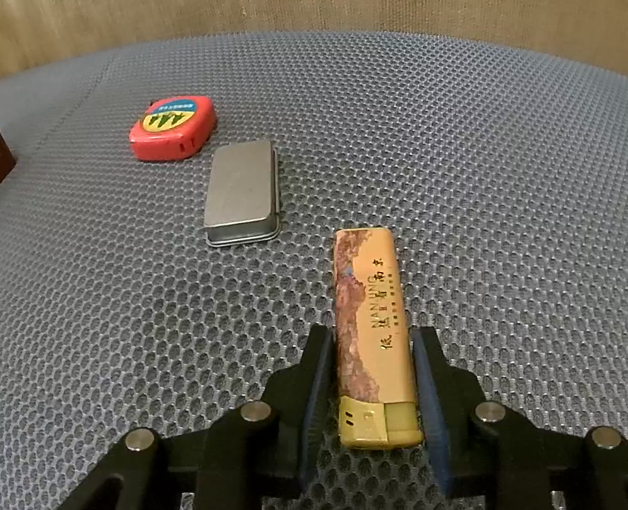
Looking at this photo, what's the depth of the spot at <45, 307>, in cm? That's 15.9 cm.
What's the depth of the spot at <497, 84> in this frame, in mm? Depth: 225 mm.
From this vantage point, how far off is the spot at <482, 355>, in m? The spot at <482, 355> sits about 0.128 m away.
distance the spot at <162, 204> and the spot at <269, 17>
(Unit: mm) roughly 209 mm
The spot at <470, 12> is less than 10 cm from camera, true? no
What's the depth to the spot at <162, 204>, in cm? Estimated at 18.7 cm.
